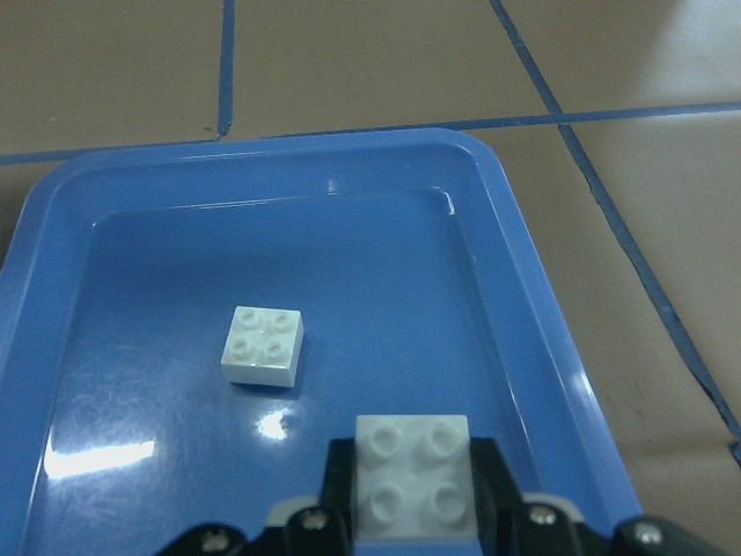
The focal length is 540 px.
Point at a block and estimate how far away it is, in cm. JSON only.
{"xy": [263, 341], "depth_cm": 24.9}
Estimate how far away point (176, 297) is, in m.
0.288
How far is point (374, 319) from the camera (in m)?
0.281
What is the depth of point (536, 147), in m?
0.368
